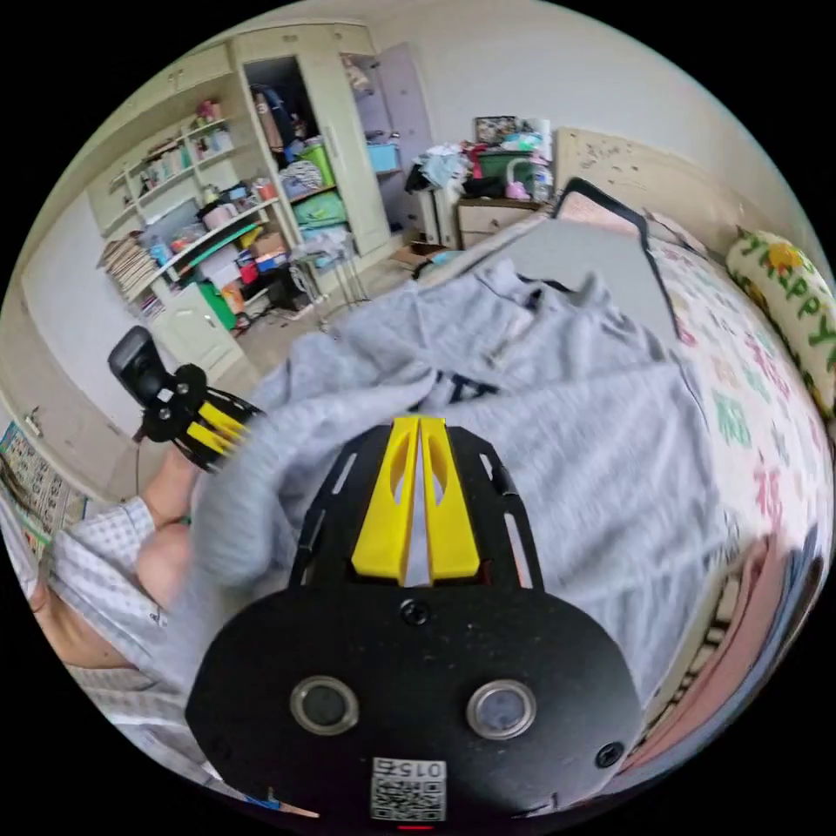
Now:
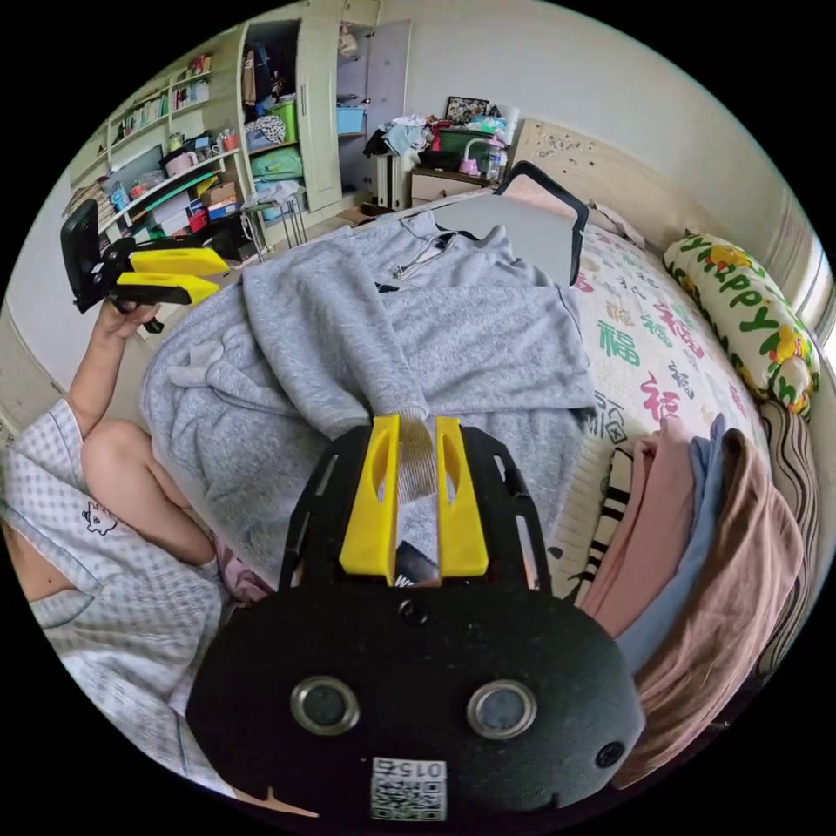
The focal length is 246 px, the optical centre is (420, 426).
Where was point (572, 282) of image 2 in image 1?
[676, 334]
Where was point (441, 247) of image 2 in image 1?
[533, 309]
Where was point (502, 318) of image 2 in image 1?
[633, 426]
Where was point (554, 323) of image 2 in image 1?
[683, 420]
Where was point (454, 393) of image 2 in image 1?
[597, 573]
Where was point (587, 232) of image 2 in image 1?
[654, 250]
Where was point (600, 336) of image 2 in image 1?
[718, 415]
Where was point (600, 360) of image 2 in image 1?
[722, 454]
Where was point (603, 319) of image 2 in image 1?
[715, 386]
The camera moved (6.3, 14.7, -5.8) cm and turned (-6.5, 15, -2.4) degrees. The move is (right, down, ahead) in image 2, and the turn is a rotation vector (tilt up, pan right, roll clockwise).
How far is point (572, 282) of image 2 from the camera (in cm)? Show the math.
Match in image 1: (676, 334)
Lens distortion: too large to triangulate
Depth by eye ≈ 47.8 cm
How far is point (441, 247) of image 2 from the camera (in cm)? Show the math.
Match in image 1: (533, 309)
Lens distortion: too large to triangulate
Depth by eye ≈ 47.3 cm
